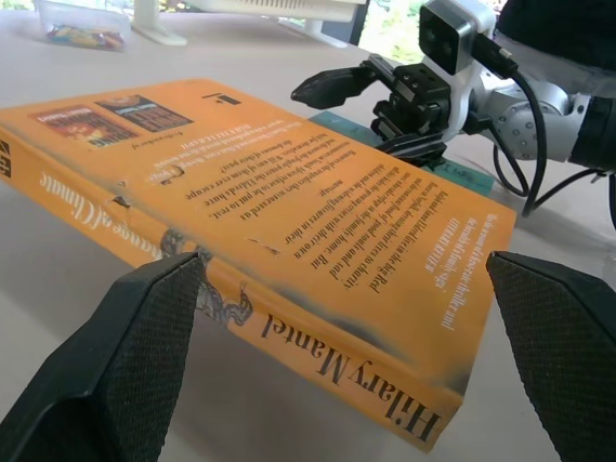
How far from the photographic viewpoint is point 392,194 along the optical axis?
8.56 inches

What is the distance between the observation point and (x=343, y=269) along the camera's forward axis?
0.151 metres

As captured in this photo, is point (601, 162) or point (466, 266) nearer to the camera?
point (466, 266)

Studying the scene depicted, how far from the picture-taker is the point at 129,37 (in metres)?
0.531

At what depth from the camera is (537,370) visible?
0.270ft

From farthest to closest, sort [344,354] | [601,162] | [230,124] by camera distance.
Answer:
[601,162] → [230,124] → [344,354]

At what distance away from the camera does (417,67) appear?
333 mm

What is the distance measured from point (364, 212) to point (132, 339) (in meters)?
0.142

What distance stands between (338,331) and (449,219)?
108mm

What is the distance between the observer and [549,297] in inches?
3.08

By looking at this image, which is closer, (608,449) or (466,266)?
(608,449)

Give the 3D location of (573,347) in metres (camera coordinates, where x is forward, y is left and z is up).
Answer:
(0.071, -0.044, -0.020)

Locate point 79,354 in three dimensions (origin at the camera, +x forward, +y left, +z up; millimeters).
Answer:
(60, 32, -18)

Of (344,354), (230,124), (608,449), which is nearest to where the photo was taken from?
(608,449)

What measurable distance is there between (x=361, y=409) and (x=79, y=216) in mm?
129

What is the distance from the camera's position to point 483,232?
203 millimetres

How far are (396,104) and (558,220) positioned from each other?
0.178 metres

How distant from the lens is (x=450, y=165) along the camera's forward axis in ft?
1.097

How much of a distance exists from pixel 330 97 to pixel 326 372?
270 mm

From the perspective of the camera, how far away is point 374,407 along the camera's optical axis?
0.122 m

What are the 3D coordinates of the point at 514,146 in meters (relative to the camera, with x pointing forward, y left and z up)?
(0.353, -0.171, 0.070)

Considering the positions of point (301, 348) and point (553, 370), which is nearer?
point (553, 370)

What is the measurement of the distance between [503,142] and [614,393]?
33.3 centimetres
